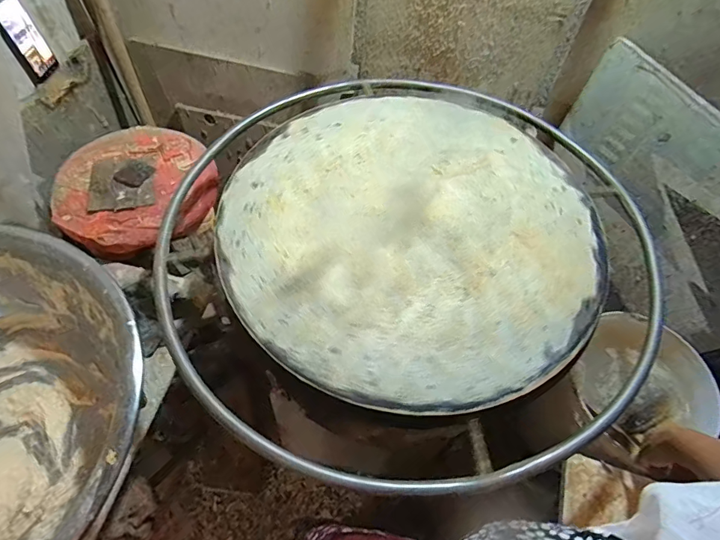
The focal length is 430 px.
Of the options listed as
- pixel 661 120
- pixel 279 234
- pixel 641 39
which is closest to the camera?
pixel 279 234

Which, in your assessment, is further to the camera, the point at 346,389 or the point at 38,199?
the point at 38,199

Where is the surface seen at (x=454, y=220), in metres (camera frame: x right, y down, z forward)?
(0.158, -0.082, 0.718)

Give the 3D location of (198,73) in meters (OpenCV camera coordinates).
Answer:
(-0.439, -0.536, 1.199)

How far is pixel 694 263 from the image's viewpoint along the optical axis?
34.38 inches

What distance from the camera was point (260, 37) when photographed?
1092mm

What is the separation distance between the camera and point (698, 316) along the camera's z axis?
0.890 m

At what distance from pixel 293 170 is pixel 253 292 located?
24.9 centimetres

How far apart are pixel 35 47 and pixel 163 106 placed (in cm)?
32.9

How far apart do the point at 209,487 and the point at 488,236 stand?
107.9cm

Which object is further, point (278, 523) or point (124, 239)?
point (278, 523)

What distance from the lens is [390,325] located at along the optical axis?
620mm

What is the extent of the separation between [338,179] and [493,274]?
0.310 meters

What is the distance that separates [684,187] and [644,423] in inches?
18.66

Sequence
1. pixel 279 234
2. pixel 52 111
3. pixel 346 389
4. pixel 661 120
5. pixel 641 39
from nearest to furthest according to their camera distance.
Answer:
pixel 346 389
pixel 279 234
pixel 661 120
pixel 641 39
pixel 52 111

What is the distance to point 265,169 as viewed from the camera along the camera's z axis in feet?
2.548

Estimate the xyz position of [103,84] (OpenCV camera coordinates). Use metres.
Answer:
(-0.679, -0.492, 1.176)

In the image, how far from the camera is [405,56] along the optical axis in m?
1.040

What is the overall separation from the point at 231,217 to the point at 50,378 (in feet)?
1.393

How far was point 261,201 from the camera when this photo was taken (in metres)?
0.731

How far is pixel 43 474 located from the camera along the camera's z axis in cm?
68.9

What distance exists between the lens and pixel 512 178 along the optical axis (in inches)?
30.68

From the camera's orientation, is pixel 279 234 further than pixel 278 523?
No
